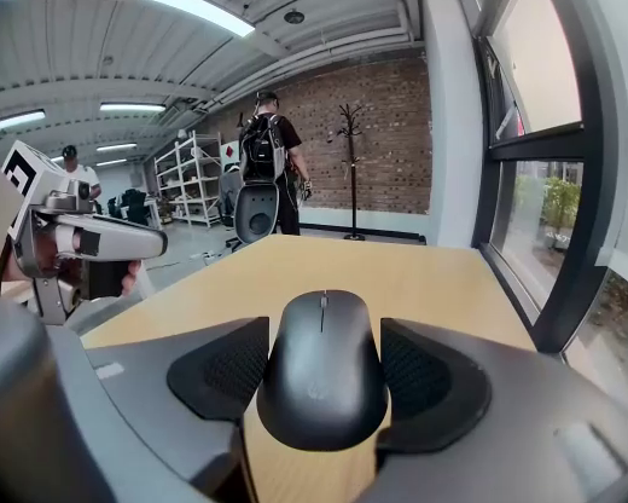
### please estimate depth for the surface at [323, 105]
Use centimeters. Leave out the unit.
215.9

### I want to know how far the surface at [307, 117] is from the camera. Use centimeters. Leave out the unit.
234.5

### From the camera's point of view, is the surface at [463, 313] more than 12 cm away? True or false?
true

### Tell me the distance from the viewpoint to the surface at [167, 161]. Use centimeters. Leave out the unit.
412.9

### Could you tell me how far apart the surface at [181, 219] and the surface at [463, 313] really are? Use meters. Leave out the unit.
6.212

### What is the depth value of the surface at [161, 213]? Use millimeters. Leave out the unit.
4283

